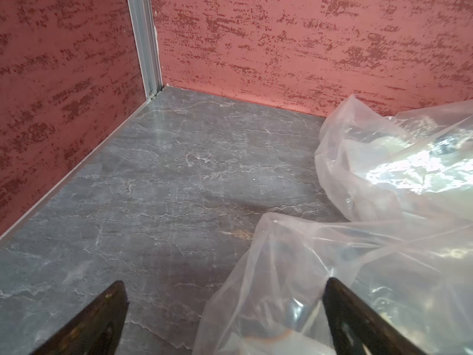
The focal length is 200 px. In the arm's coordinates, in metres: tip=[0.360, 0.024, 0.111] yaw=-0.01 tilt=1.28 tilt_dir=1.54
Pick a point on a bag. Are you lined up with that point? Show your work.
Bag: pixel (423, 161)
Going straight down, the gripper lands at: (214, 335)
Error right in the image: about 0.252 m
Error up in the image: about 0.159 m
Image right, in the arm's axes = (cos(yaw), sin(yaw)) = (cos(-0.01), sin(-0.01)) = (1.000, -0.010)
Image up, in the arm's axes = (-sin(yaw), cos(yaw)) = (0.010, 1.000)
Move = error right * image right + error up * image up = 0.252 * (1.000, -0.010) + 0.159 * (0.010, 1.000) = (0.254, 0.156) m
New position = tip + move = (0.360, 0.024) + (0.254, 0.156) = (0.614, 0.180) m
Distance to move = sqrt(0.254^2 + 0.156^2) = 0.298 m
Lined up (within 0.02 m)? 0.298 >= 0.02, so no
